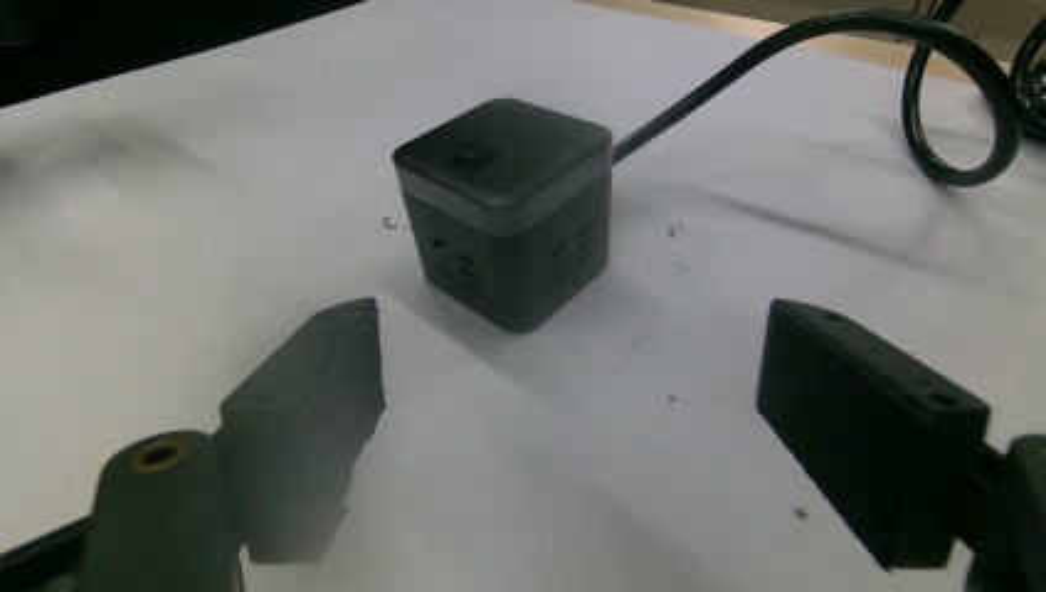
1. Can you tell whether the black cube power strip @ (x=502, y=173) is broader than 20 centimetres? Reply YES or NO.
NO
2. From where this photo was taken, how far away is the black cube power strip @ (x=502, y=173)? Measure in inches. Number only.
6.6
